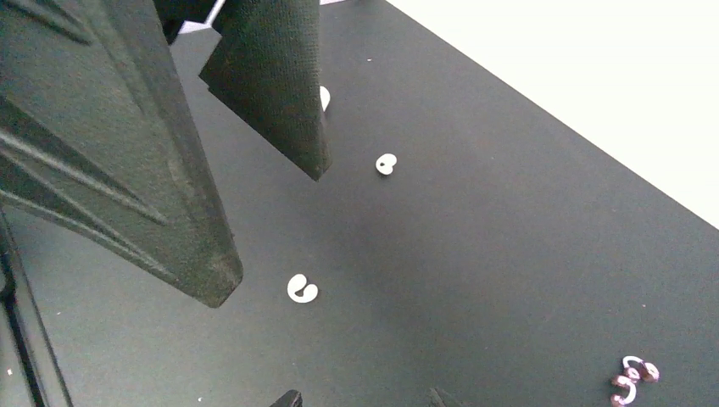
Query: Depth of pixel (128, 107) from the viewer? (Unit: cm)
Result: It's about 6.4 cm away.
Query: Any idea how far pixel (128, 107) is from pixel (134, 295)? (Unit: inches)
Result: Roughly 12.6 in.
